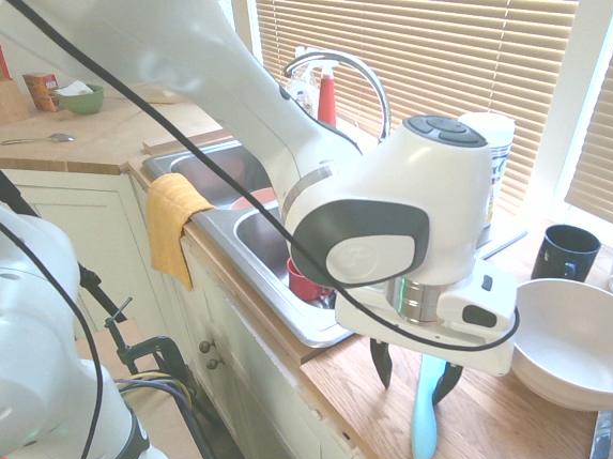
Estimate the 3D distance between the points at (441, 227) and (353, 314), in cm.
17.8
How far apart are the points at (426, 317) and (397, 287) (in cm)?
4.0
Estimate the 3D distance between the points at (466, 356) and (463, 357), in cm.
0.4
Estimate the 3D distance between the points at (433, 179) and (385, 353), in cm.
25.7
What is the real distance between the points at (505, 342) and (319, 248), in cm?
21.2
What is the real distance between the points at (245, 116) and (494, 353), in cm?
32.5
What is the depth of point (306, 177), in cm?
34.3
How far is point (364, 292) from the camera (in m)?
0.451
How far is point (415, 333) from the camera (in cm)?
45.3
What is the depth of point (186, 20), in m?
0.233
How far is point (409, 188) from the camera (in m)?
0.317
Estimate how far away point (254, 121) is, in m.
0.364
